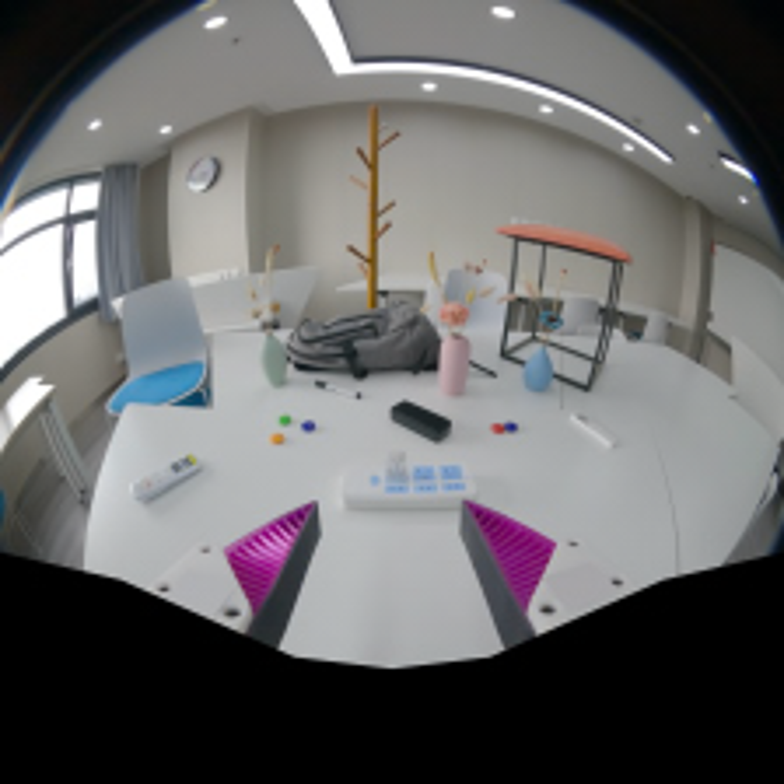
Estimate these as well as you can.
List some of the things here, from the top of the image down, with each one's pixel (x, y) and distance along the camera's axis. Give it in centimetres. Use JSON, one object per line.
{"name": "round wall clock", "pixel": [201, 176], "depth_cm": 178.9}
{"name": "gray backpack", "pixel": [397, 337], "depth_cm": 86.9}
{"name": "blue white chair", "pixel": [162, 341], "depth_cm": 104.2}
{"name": "green vase", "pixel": [274, 358], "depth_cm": 78.0}
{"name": "pink vase", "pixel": [453, 369], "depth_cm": 75.7}
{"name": "blue vase", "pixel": [537, 372], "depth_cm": 79.3}
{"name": "white remote control", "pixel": [579, 421], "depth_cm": 65.9}
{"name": "white remote control", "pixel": [155, 484], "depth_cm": 41.3}
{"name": "white remote control", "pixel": [400, 484], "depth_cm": 47.0}

